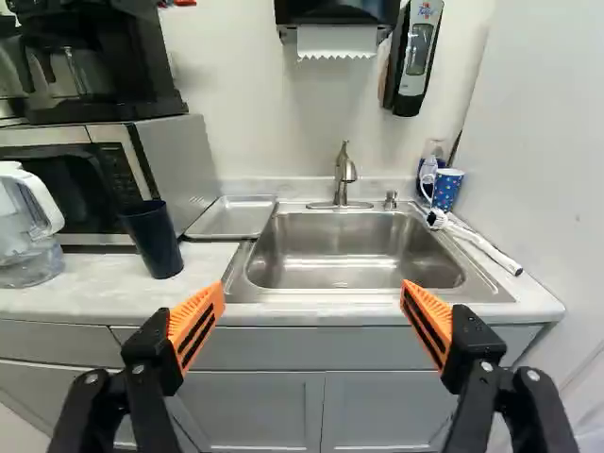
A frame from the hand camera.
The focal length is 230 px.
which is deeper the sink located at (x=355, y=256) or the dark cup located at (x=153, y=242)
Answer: the sink
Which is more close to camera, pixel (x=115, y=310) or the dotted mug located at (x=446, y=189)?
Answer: pixel (x=115, y=310)
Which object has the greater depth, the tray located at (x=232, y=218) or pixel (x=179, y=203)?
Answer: the tray located at (x=232, y=218)
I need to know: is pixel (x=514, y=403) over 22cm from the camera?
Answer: no
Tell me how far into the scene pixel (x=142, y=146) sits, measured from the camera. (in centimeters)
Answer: ~45.1cm
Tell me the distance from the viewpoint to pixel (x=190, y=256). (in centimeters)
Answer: ~56.6cm
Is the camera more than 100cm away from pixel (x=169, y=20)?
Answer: no
